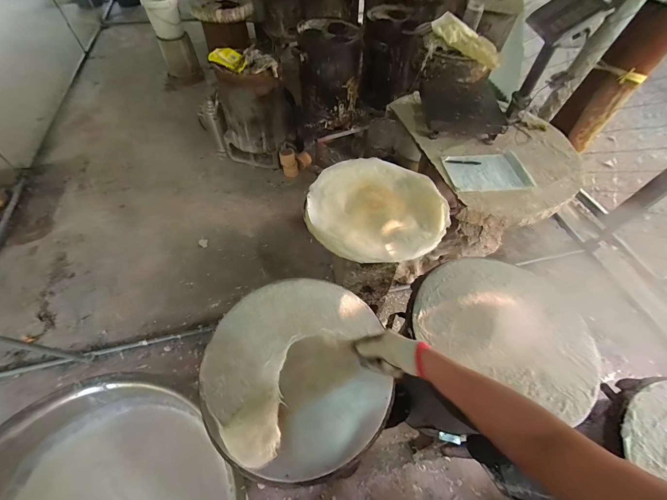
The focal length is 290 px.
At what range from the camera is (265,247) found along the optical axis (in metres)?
1.756

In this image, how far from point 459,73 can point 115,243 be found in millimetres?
2103

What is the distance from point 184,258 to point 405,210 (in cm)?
140.0

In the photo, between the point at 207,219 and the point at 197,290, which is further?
the point at 207,219

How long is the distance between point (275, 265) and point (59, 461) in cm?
113.9

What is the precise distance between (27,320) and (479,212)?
2.246 m

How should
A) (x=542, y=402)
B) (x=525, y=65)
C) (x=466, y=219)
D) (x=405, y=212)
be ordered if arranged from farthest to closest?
(x=525, y=65) > (x=466, y=219) > (x=405, y=212) > (x=542, y=402)

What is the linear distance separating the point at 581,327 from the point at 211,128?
2.337 meters

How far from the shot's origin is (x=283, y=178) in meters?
2.131

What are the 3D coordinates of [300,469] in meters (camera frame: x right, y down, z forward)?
(-0.058, 0.386, 0.516)

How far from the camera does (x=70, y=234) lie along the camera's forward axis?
1.823 metres

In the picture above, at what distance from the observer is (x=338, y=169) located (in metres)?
0.906

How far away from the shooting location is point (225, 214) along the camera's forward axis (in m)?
1.947

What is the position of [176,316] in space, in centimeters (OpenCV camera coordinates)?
(-79.9, 33.7, 148.6)

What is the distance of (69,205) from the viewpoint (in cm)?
196.4

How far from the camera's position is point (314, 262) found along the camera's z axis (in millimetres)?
1741

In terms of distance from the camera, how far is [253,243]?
70.25 inches

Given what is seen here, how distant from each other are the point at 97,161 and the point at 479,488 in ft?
10.153

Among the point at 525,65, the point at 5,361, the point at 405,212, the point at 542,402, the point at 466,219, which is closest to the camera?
the point at 542,402

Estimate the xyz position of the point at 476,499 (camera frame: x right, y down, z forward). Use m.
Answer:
(0.565, 0.987, 1.160)

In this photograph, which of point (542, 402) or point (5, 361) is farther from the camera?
point (5, 361)

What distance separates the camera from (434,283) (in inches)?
29.07

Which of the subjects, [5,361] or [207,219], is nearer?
[5,361]
